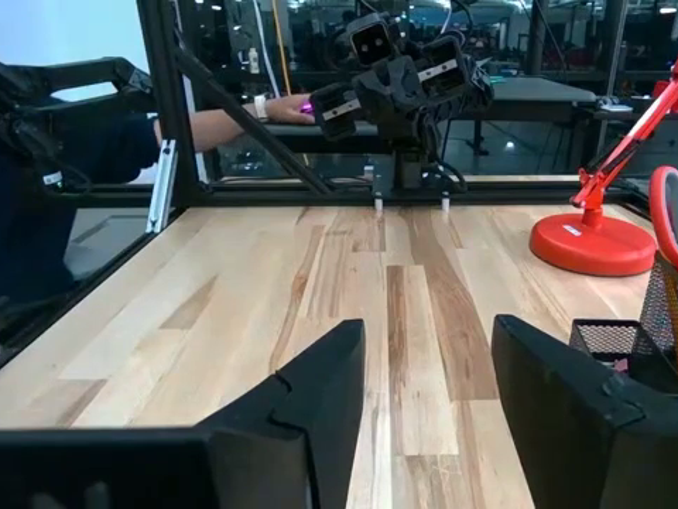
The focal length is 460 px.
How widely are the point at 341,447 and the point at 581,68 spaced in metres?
4.019

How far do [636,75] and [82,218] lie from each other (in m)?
3.894

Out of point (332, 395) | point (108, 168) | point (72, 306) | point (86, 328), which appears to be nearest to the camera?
point (332, 395)

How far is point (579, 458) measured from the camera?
2.48 inches

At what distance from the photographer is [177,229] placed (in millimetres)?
668

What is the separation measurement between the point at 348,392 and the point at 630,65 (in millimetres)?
4140

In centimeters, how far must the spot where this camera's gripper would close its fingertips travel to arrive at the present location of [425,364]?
27.5

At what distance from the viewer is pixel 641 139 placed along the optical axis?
0.522 meters

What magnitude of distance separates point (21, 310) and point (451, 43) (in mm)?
518

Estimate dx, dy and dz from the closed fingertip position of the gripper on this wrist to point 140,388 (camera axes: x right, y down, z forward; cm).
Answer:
(-17.2, 8.3, 25.7)

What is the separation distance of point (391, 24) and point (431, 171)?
0.874ft

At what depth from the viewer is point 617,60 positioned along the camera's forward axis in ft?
10.555

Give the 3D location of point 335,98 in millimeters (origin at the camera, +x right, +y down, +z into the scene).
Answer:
(-2, -186, 550)

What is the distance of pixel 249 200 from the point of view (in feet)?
2.467

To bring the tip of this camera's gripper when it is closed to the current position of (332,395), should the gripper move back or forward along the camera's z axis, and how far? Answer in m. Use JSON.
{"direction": "back", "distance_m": 0.036}

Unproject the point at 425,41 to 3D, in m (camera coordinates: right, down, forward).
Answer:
(0.108, -0.262, 0.554)

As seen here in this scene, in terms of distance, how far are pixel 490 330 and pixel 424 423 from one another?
0.442 feet

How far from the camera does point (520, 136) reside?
3419 mm

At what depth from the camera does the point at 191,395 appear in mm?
354

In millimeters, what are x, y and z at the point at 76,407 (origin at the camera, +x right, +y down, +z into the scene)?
(-186, 110, 350)

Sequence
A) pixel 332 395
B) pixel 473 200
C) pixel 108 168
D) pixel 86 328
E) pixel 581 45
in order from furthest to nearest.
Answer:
pixel 581 45 > pixel 108 168 > pixel 473 200 > pixel 86 328 > pixel 332 395

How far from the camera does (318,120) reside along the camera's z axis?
1.806 feet

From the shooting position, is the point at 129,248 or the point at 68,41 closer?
the point at 129,248

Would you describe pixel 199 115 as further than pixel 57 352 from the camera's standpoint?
Yes

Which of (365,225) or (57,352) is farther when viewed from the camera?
(365,225)

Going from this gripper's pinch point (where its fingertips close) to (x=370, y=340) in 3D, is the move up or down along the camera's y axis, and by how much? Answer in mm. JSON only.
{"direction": "down", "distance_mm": 57}

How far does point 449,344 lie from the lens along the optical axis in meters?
0.391
